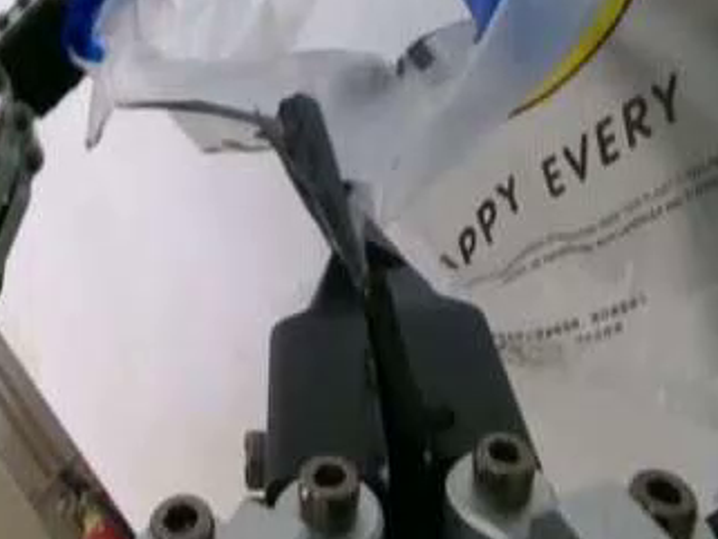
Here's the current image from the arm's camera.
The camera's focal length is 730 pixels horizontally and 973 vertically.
Operator: How much larger is the depth of the spot at pixel (x=59, y=197) than that of the spot at pixel (x=660, y=437)? Round it.
Robot: 23 centimetres.
Operator: From the spot at pixel (x=215, y=370), how far is the spot at pixel (x=90, y=39)? Round it.
Robot: 47 centimetres.
Operator: Camera-wise, the spot at pixel (x=676, y=450) or the spot at pixel (x=90, y=39), which is closer?
Robot: The spot at pixel (x=90, y=39).
Operator: Pick the nearer of the spot at pixel (x=110, y=435) and the spot at pixel (x=215, y=370).
Robot: The spot at pixel (x=215, y=370).
